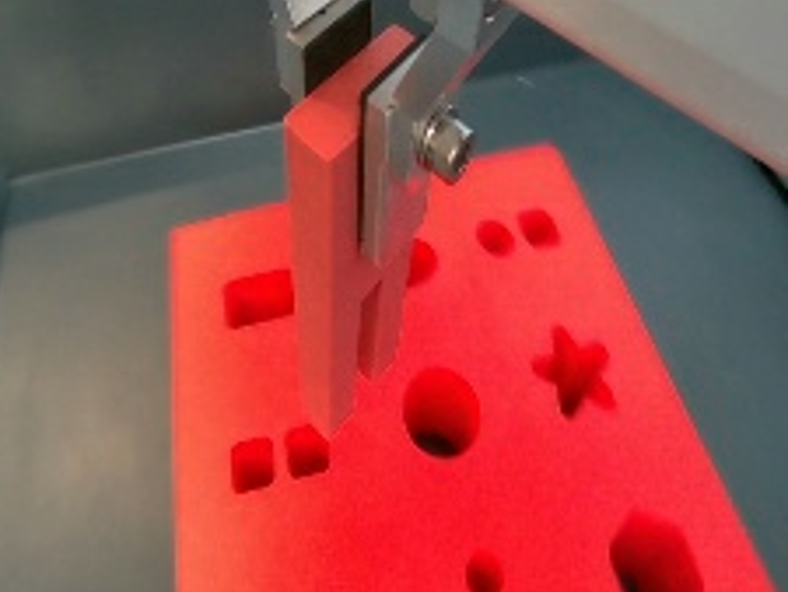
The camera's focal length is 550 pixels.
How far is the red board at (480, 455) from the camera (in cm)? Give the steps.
Actual size ≈ 22.9 cm
Edges: (178, 461), (707, 452)
Size in the image = sqrt((707 - 178)^2 + (461 - 452)^2) = 529 px
Distance = focal length * actual size / size in the image = 550 * 22.9 / 529 = 23.8 cm
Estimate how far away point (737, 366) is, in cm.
30.7
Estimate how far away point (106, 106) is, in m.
0.388
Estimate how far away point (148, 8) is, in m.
0.362
